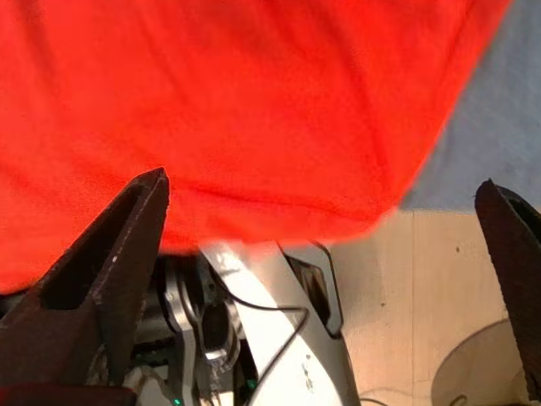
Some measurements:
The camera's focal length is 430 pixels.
<question>Please report the distance between the lens and the spot at (371, 246).
[A] 3.162m
[B] 1.686m
[C] 0.899m</question>
<answer>[C]</answer>
<question>Estimate the distance from the camera to the spot at (366, 298).
[A] 4.599m
[B] 2.101m
[C] 0.960m</question>
<answer>[C]</answer>
<question>Tell me the distance from the viewpoint to the spot at (373, 372).
[A] 0.673m
[B] 1.071m</question>
<answer>[B]</answer>
<question>Work out how far the spot at (459, 337) is from the spot at (388, 355).
[A] 0.179m
[B] 0.330m
[C] 0.097m</question>
<answer>[A]</answer>
